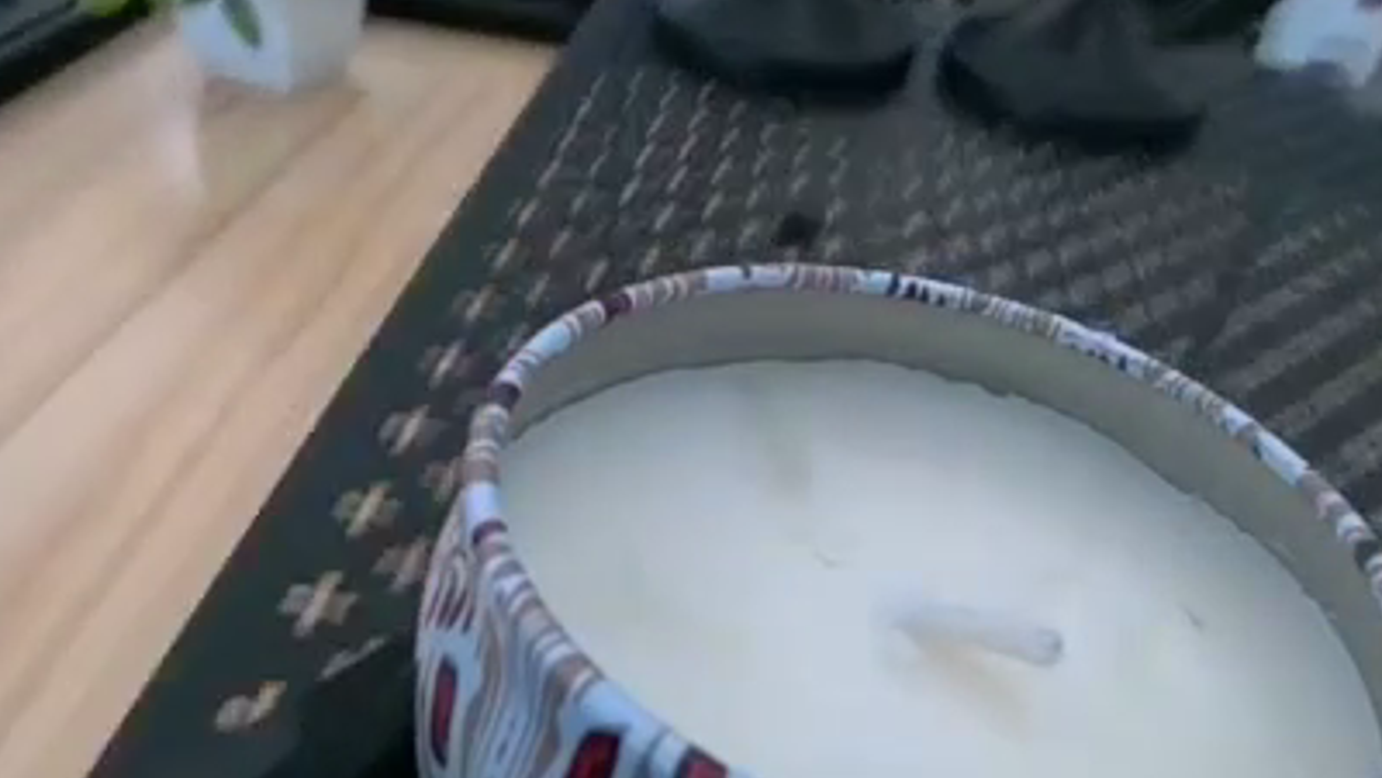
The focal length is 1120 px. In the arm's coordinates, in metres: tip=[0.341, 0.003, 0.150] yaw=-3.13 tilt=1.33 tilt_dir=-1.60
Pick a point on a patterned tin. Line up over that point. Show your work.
Patterned tin: at (931, 658)
Spot straight below the gripper: (869, 624)
Offset right in the image ~ -0.001 m
Offset up in the image ~ -0.023 m
Image right, in the arm's axes = (cos(yaw), sin(yaw)) = (cos(-3.13), sin(-3.13)) = (-1.000, -0.012)
Image up, in the arm's axes = (-sin(yaw), cos(yaw)) = (0.012, -1.000)
Move = offset right * image right + offset up * image up = -0.001 * (-1.000, -0.012) + (-0.023) * (0.012, -1.000) = (0.001, 0.023) m
Target = tip + move = (0.341, 0.003) + (0.001, 0.023) = (0.342, 0.026) m
Length of the move = sqrt(0.001**2 + 0.023**2) = 0.023 m
Already lined up (within 0.02 m)? 0.023 >= 0.02, so no
